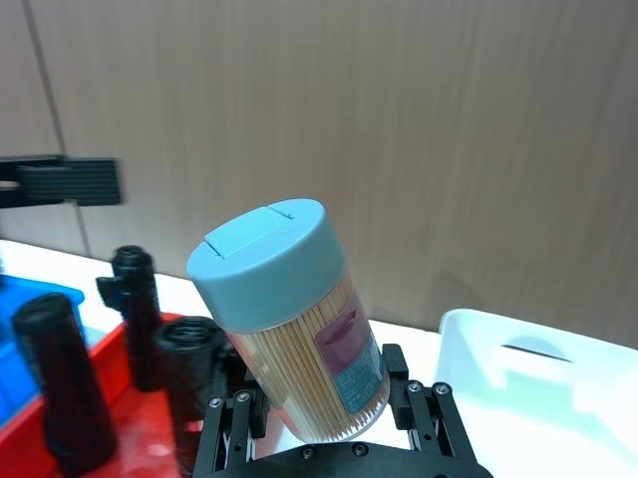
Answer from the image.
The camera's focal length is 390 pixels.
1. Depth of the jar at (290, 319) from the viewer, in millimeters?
106 millimeters
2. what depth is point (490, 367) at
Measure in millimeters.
406 millimeters
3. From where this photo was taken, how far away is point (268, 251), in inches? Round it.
4 inches
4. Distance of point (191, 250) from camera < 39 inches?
yes
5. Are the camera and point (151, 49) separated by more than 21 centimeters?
yes
